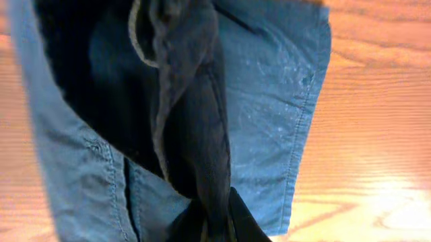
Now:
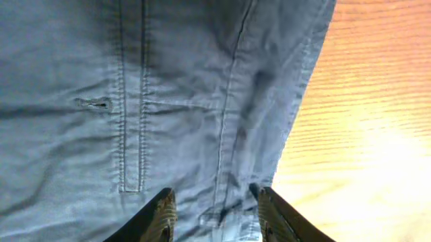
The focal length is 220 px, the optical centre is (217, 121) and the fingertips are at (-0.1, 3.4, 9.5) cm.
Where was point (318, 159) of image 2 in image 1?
[331, 184]
